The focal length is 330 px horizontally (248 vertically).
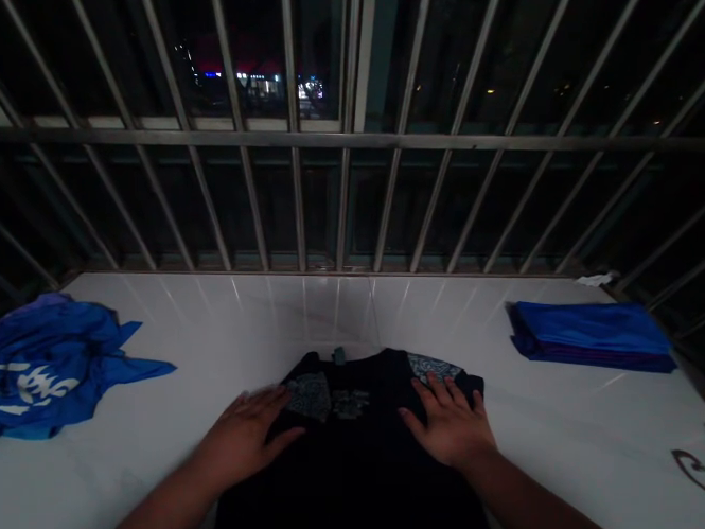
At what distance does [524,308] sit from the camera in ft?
2.419

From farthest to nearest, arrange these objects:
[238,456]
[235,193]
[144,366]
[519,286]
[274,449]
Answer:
1. [519,286]
2. [235,193]
3. [144,366]
4. [274,449]
5. [238,456]

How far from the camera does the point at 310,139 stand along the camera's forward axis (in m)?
0.637

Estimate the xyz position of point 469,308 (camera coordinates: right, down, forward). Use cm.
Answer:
(36.5, 18.4, 103.6)

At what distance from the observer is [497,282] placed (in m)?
0.983

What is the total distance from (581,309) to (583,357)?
148 millimetres

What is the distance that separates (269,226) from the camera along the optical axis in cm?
96.0

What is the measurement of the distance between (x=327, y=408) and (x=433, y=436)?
170mm

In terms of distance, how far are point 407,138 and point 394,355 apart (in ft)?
1.763

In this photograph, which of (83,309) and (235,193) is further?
(235,193)

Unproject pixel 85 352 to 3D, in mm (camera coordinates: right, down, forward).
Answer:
(-483, 209, 549)

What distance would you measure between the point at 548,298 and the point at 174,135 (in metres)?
1.035

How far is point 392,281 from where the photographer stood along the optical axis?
3.204ft

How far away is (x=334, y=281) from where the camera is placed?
96.0 cm

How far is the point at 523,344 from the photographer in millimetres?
673

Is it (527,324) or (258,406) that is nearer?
(258,406)

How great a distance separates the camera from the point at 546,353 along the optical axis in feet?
2.105

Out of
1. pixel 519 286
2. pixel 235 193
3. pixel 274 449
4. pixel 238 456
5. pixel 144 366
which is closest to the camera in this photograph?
pixel 238 456

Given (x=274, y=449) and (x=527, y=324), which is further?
(x=527, y=324)

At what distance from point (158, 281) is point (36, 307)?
294 millimetres

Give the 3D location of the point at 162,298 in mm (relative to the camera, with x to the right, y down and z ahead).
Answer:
(-597, 140, 992)

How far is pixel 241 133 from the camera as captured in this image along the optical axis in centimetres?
61.8

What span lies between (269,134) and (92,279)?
0.767 meters
